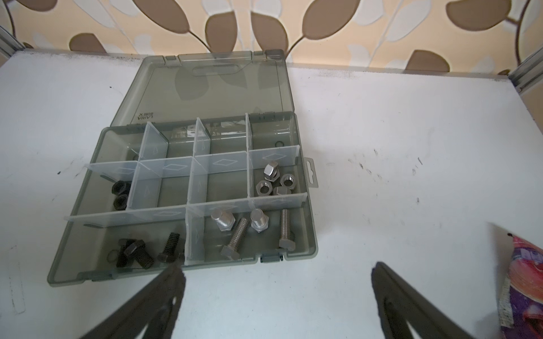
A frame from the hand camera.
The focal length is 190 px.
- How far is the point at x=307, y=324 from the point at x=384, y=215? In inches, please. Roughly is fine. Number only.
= 7
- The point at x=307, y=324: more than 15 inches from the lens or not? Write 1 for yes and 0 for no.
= 0
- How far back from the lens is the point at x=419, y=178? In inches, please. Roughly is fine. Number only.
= 12
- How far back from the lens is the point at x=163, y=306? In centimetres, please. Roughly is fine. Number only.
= 8
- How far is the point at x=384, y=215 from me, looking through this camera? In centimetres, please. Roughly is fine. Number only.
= 28
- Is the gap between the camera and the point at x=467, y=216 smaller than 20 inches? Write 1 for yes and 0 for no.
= 1
